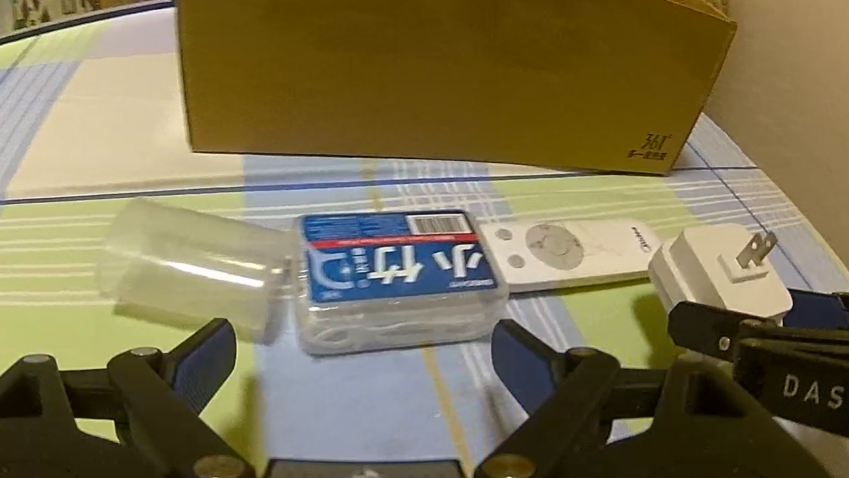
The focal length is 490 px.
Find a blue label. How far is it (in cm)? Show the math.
Location: (361, 256)
Opposite edges: (306, 259), (482, 248)
Size in the image = √((482 − 306)² + (259 − 248)²) = 176 px
Real size ≈ 7.3 cm
Depth = focal length × real size / size in the image = 490 × 7.3 / 176 = 20.3 cm
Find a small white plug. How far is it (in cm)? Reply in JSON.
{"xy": [717, 266], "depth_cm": 16.5}
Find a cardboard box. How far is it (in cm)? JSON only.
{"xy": [364, 23], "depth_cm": 22.6}
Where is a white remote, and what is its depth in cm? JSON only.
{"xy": [563, 254], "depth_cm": 22.6}
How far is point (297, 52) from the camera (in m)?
0.235
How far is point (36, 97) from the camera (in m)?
0.303
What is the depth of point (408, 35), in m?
0.233
